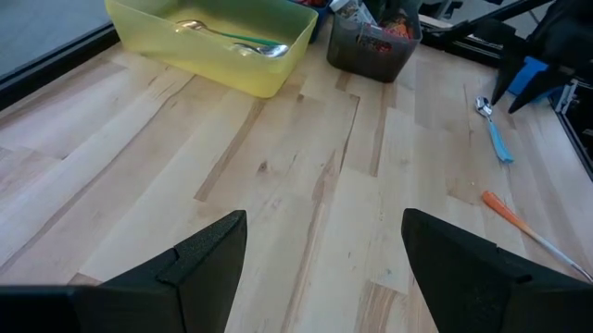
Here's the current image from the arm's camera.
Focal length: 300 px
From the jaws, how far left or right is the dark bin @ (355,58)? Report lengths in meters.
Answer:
0.079 to the right
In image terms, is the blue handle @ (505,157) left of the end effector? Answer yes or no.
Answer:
No
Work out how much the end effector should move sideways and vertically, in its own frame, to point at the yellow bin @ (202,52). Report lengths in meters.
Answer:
0.136 to the left, 0.066 up
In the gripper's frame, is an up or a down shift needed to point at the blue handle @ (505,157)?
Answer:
down
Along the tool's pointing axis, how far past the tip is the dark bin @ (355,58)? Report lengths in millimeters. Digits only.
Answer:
419
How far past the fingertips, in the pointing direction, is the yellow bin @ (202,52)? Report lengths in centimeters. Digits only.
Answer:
31.7
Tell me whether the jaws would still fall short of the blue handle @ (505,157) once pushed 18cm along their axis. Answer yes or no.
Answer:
Yes
